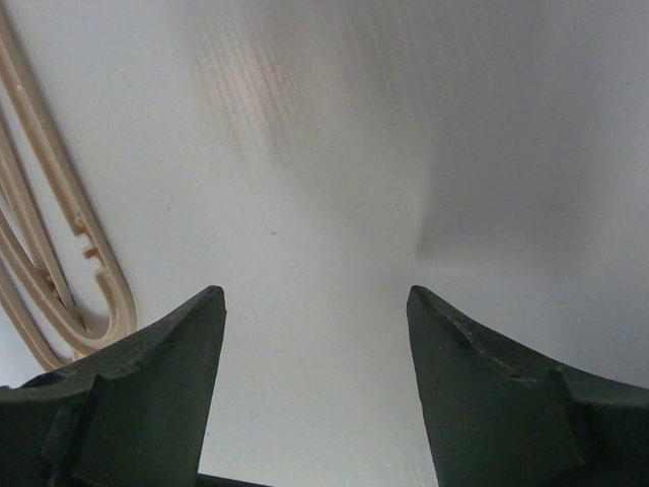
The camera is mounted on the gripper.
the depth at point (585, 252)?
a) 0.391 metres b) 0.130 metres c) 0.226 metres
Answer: b)
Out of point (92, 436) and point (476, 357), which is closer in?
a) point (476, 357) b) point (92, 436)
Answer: b)
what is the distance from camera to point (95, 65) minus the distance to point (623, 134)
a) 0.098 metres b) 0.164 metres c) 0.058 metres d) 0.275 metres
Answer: a)
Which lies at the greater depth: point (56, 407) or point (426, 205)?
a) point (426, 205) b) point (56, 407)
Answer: a)
